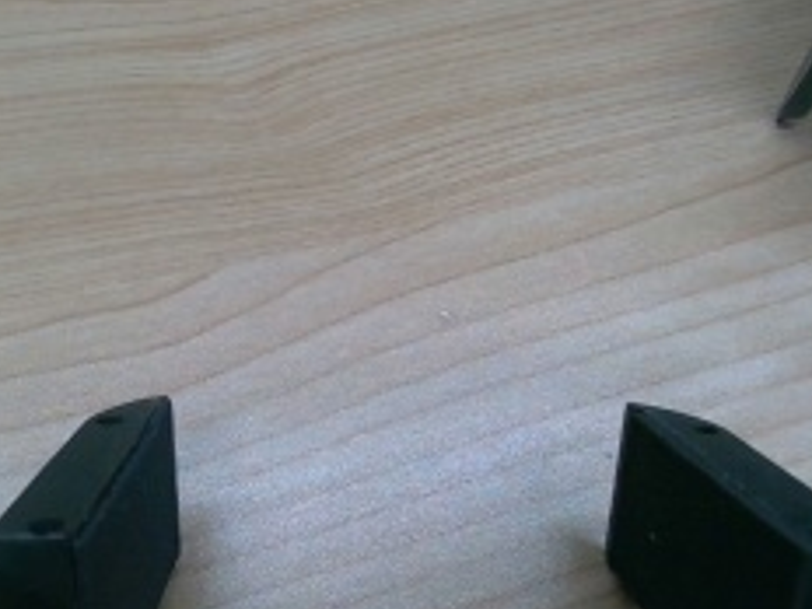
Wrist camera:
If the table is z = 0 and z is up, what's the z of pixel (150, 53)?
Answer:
0.0 cm
